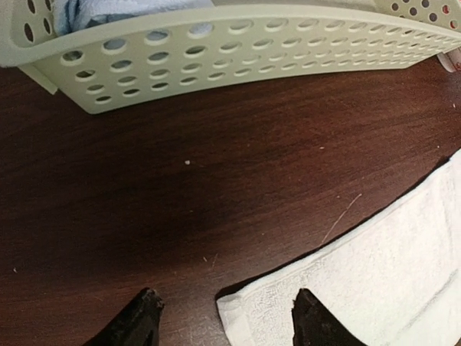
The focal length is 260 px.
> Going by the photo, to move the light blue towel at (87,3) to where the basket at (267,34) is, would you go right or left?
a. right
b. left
a
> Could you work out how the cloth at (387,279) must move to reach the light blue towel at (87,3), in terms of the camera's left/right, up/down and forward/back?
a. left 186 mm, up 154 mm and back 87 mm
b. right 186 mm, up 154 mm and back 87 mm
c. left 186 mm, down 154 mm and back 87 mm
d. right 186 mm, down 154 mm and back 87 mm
a
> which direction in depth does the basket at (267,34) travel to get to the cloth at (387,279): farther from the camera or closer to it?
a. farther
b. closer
a
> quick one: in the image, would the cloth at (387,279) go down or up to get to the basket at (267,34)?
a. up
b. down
a
